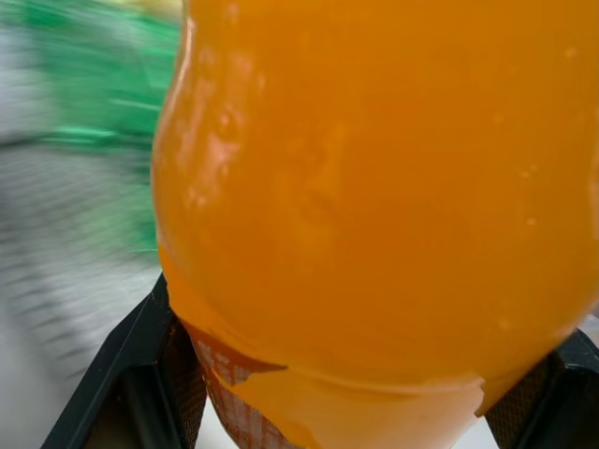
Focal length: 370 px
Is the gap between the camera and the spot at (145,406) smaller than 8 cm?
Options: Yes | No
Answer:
Yes
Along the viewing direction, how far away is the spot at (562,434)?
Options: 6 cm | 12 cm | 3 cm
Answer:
6 cm
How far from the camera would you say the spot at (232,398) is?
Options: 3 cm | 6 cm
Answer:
6 cm
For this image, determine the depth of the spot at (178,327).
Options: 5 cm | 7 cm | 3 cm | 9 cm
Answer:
7 cm
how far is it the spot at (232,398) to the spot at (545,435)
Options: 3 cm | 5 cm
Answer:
5 cm
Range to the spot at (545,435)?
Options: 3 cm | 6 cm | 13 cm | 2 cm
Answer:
6 cm
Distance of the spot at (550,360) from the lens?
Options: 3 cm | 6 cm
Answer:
6 cm
